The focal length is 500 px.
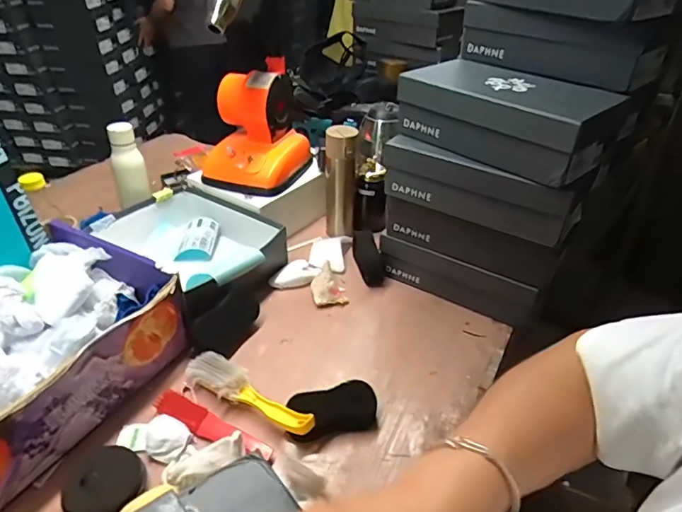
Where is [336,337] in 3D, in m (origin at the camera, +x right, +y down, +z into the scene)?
(-0.008, 0.137, 0.831)

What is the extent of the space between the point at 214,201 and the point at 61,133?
171.9 cm

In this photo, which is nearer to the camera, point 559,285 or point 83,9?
point 559,285

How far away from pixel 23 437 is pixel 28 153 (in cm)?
224.1

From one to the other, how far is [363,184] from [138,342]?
0.532 metres

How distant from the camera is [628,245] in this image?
3.296 ft

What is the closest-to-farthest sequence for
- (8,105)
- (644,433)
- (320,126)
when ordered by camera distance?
(644,433)
(320,126)
(8,105)

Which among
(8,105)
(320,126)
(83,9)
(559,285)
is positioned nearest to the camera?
(559,285)

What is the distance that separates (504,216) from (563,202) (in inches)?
3.48

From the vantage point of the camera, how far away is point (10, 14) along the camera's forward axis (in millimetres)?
2016

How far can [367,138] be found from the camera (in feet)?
3.978

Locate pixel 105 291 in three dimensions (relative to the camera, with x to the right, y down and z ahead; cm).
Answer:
(-37.5, 5.7, 79.4)

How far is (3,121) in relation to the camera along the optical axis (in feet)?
7.495

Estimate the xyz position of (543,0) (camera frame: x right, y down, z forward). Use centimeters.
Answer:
(30.3, -38.2, 74.3)

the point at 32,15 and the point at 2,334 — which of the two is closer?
the point at 2,334

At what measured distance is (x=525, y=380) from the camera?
1.154 feet

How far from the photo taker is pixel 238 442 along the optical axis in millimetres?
626

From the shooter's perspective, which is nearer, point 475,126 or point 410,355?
point 475,126

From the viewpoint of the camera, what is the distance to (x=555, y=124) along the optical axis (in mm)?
640

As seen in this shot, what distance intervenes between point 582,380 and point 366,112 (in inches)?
34.85

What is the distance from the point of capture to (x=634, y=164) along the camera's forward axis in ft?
2.888

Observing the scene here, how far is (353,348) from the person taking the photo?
32.03 inches

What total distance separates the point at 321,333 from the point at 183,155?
1.990 ft
